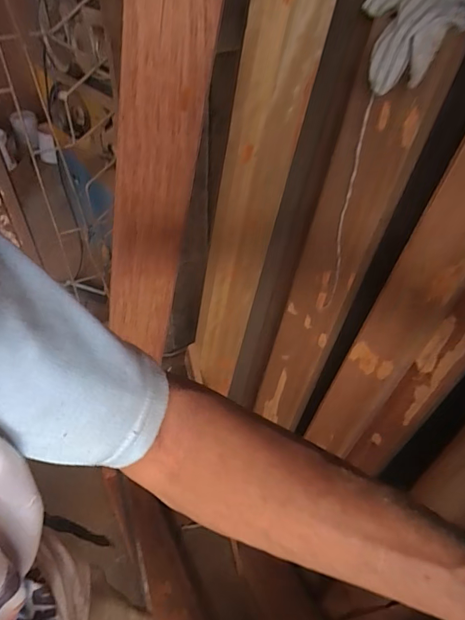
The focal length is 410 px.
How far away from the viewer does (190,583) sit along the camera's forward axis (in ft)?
3.521

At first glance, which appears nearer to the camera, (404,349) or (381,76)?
(381,76)

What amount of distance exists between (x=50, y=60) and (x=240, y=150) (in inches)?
45.55

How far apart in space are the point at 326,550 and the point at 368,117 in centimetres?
62.1

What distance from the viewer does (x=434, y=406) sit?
78.1 centimetres

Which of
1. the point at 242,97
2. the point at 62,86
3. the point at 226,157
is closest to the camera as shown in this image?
the point at 242,97

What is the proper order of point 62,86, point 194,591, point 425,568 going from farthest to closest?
point 62,86
point 194,591
point 425,568

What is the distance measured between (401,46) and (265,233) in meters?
0.381

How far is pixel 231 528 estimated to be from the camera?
255 millimetres

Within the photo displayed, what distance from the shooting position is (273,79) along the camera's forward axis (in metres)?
0.713

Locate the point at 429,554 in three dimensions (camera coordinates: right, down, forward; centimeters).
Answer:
(10.6, 13.2, 21.4)

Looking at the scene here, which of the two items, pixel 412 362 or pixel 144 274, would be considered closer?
pixel 412 362

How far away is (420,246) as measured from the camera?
2.241 feet

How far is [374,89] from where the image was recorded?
0.621 metres

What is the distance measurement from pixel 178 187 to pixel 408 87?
0.367m

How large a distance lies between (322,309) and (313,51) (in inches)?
17.47

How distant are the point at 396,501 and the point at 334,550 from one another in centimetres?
4.6

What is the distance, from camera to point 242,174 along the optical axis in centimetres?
80.9

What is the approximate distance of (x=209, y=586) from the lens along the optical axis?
3.533ft

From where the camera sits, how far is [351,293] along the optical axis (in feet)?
2.752

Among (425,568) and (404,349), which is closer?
(425,568)

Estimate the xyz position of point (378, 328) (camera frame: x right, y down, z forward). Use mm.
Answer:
(266, 38, 769)

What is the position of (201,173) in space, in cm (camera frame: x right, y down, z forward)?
(-10.0, -41.1, 130.3)
